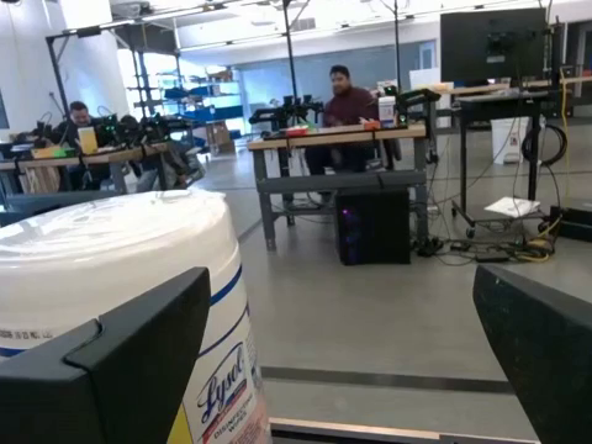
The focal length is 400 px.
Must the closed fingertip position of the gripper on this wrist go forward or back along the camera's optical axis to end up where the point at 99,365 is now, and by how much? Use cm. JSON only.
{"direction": "back", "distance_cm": 4.7}

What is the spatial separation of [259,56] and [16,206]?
2.931 metres

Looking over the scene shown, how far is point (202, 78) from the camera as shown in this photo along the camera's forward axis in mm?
4577

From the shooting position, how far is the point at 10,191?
3339mm

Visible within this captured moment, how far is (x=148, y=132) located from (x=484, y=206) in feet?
9.184

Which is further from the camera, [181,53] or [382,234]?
[181,53]

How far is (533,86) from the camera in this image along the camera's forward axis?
8.010ft

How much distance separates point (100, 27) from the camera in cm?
421.6

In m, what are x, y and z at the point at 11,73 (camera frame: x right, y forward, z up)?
(-2.680, 3.881, 1.403)

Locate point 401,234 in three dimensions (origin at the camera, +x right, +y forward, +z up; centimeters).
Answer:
(60.4, 227.9, -7.4)

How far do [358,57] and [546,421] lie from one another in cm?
477.8

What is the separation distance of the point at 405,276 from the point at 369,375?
2.672 feet

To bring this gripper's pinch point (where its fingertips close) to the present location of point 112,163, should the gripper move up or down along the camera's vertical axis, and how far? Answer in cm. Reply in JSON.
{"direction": "up", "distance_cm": 44.3}

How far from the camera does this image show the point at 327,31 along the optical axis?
14.355 feet

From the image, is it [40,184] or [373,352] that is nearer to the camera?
[373,352]

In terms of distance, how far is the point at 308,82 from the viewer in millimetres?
4570

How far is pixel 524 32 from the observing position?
2.387m

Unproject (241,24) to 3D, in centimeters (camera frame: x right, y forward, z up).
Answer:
(-62.1, 460.1, 225.8)

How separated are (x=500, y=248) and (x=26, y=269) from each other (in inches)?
98.50

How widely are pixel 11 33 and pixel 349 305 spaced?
13.700ft

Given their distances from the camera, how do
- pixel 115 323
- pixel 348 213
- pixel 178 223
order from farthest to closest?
pixel 348 213, pixel 178 223, pixel 115 323

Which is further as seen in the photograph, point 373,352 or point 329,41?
point 329,41

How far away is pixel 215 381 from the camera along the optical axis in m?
0.174

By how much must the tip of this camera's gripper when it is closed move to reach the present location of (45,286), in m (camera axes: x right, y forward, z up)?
(-0.101, 0.032, -0.004)

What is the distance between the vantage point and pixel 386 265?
2279 millimetres

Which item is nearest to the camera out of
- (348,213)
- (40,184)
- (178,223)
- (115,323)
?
(115,323)

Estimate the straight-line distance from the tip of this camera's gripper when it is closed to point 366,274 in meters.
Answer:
2.140
